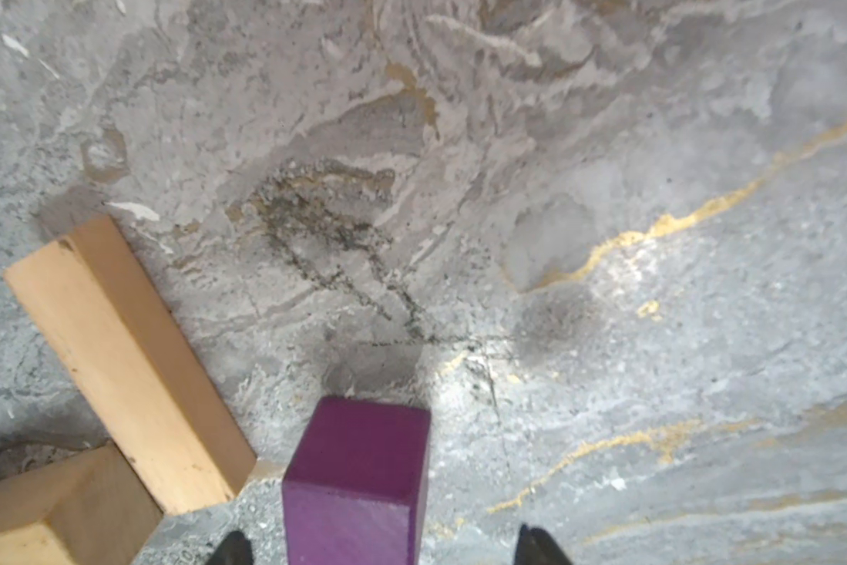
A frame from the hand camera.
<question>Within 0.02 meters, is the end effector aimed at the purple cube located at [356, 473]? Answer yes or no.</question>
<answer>Yes</answer>
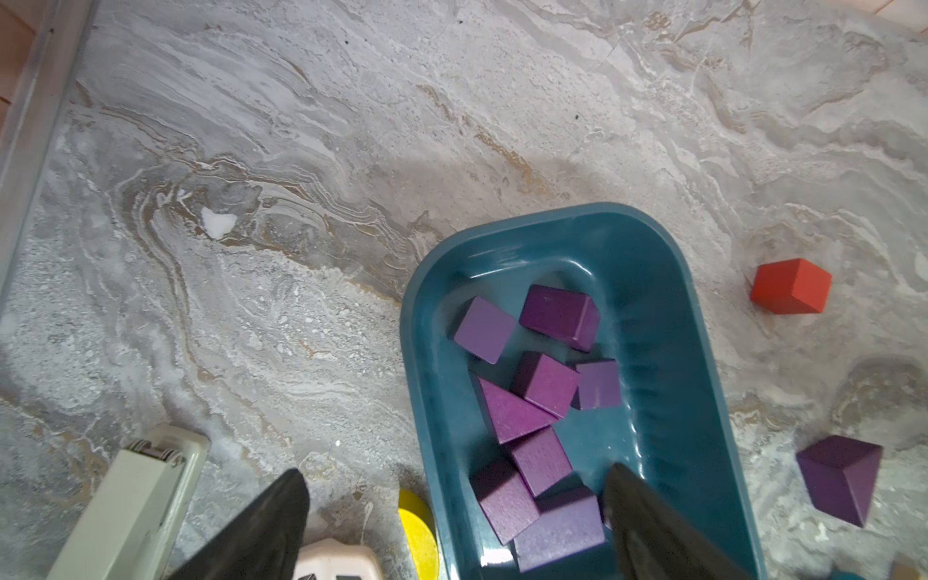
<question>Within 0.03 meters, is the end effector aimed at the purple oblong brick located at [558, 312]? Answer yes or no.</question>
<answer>No</answer>
